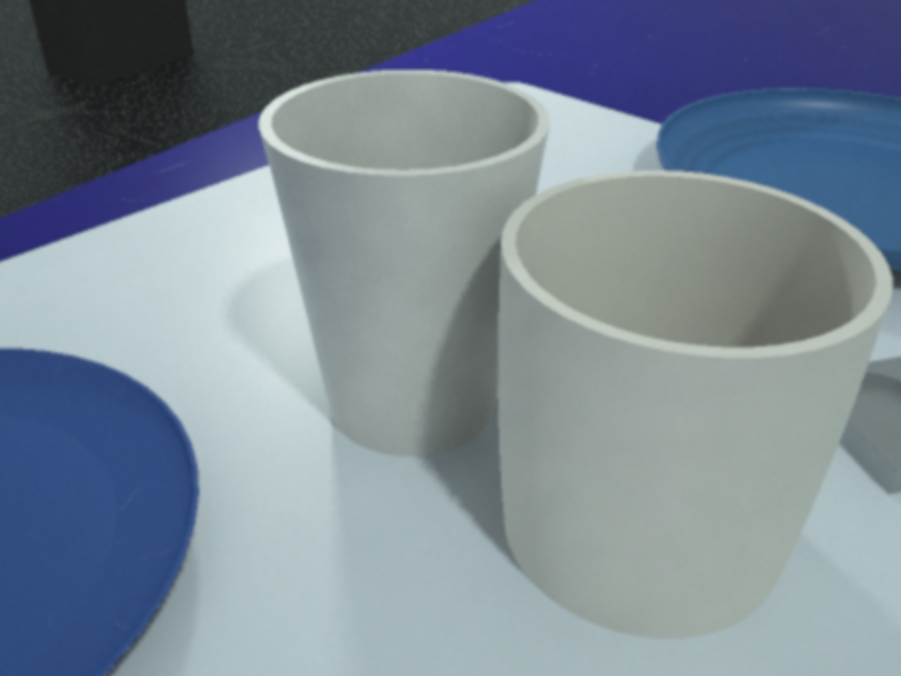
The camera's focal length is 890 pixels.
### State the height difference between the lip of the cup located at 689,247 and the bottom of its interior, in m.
0.086 metres

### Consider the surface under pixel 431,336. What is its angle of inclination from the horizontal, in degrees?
83°

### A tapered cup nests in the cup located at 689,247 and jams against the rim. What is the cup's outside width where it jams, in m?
0.079 metres

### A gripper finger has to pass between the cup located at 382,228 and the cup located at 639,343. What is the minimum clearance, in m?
0.006 metres

